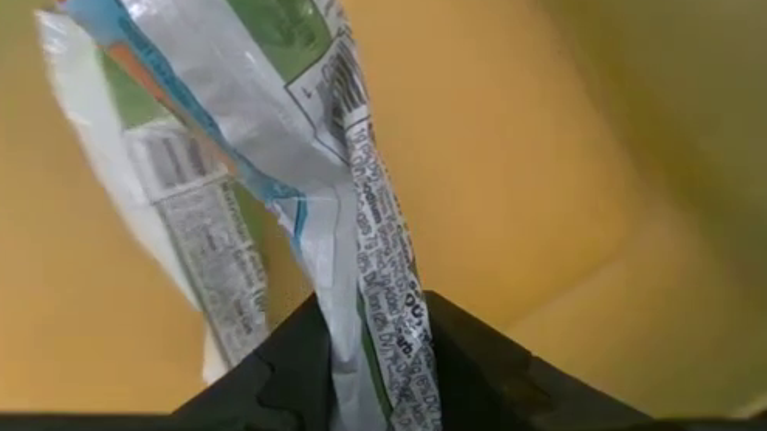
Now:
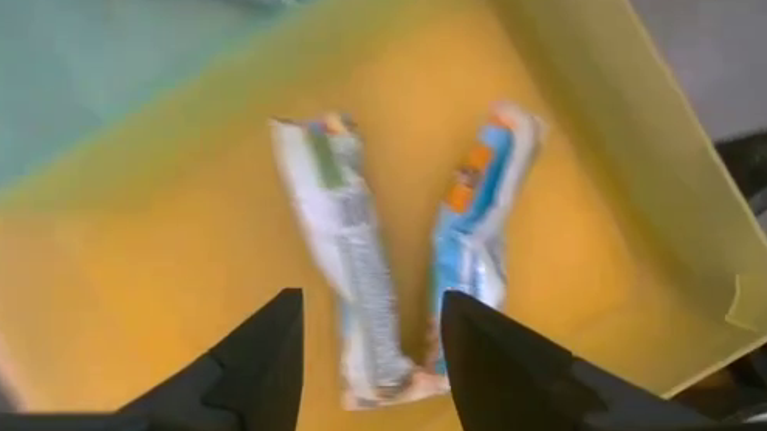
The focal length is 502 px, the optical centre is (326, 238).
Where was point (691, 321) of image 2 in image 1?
[730, 293]
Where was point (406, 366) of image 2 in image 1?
hidden
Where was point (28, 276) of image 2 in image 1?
out of view
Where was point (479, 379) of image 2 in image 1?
on the gripper
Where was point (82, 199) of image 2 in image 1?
out of view
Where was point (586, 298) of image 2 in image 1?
[568, 255]
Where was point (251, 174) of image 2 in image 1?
[44, 106]
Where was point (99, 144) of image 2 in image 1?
out of view
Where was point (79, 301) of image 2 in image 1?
out of view
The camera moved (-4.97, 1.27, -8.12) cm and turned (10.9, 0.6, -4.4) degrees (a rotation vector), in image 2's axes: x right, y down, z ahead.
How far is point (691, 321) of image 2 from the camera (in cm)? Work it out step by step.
Match in image 1: (730, 293)
Lens distortion: small
Without the rotation = (730, 293) rotated by (-10.9, -0.6, 4.4) degrees = (730, 424)
Shift in y = 424 − 321 = 103 px
Pixels from centre = 424 − 238 = 186 px
Depth = (focal length × move down − pixels from centre × move ahead) / shift = (502 × 1.27 − 186 × (-8.12)) / 103 = (637.54 − (-1510.32)) / 103 = 2147.86 / 103 = 20.9 cm
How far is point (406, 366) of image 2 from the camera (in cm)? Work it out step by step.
Match in image 1: hidden, so can't triangulate
Estimated depth ≈ 21.7 cm
